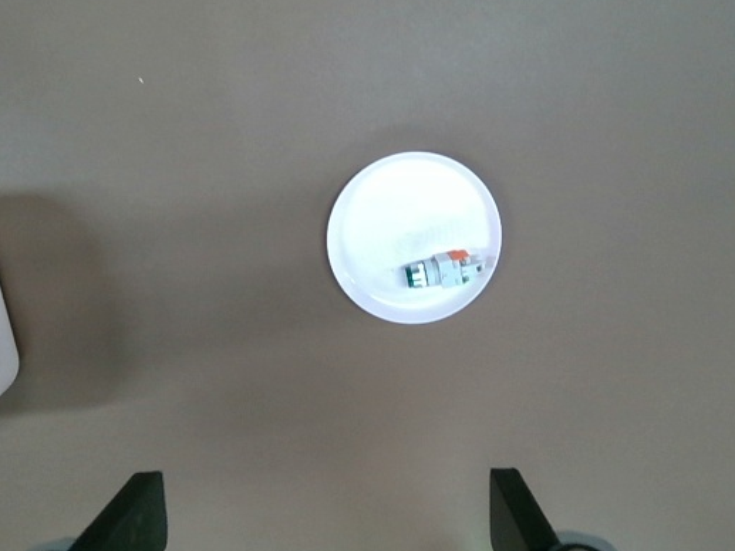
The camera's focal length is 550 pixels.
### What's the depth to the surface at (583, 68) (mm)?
That's 559 millimetres.

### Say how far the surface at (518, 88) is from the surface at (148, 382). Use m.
Just about 0.521 metres.

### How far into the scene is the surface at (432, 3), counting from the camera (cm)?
Its depth is about 53.8 centimetres.

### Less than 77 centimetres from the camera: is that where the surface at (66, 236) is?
yes

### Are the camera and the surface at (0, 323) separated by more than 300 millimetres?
yes

